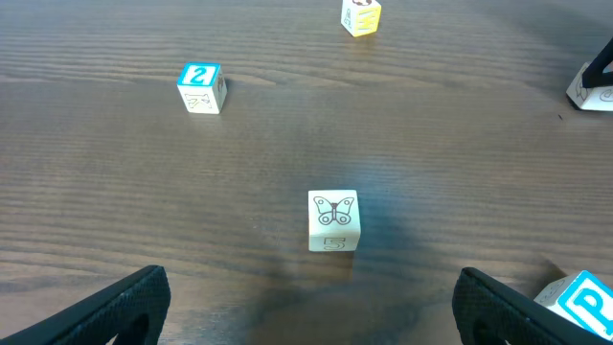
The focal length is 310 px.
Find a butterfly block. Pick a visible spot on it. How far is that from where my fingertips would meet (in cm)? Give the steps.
Where the fingertips would meet: at (305, 283), depth ≈ 9.5 cm
Butterfly block: at (332, 204), depth ≈ 18.6 cm
Forward = object depth - fingertip depth = 18.6 - 9.5 = 9.1 cm
Right of the fingertips ≈ 1.5 cm
Down from the fingertips ≈ -1.5 cm
Total distance = √(forward² + right² + down²) = √(9.1² + 1.5² + (-1.5)²) = 9.3 cm
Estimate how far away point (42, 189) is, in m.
0.231
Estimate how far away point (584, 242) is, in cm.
20.7
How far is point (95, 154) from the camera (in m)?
0.249
